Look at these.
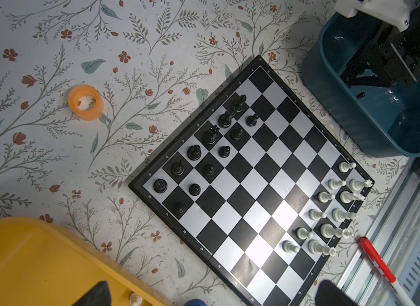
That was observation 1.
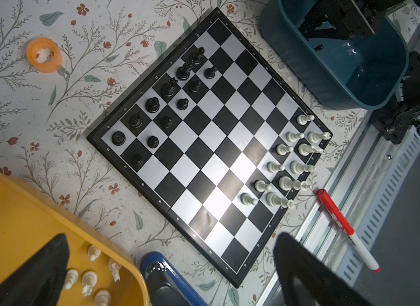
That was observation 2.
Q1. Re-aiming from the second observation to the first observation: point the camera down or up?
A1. up

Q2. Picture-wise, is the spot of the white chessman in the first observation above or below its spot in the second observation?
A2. below

